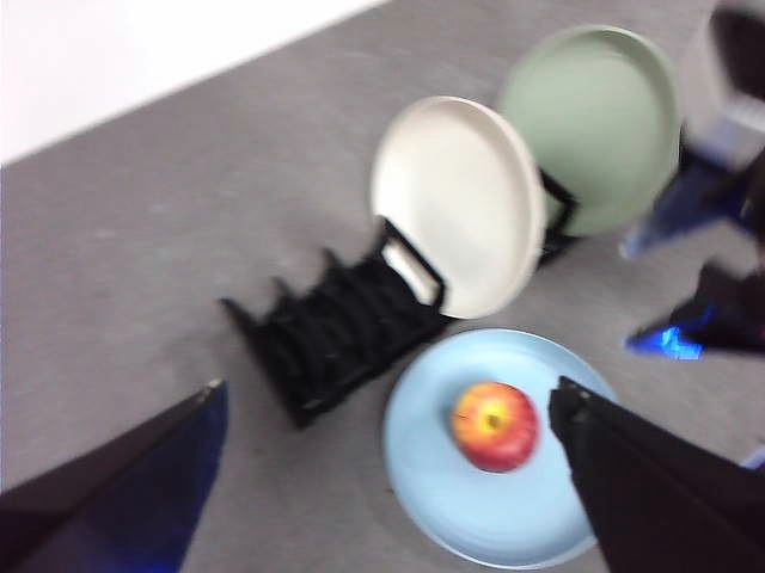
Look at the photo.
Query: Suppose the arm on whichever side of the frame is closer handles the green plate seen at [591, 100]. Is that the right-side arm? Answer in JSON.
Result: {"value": "yes"}
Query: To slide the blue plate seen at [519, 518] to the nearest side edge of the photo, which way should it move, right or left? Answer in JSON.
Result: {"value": "right"}
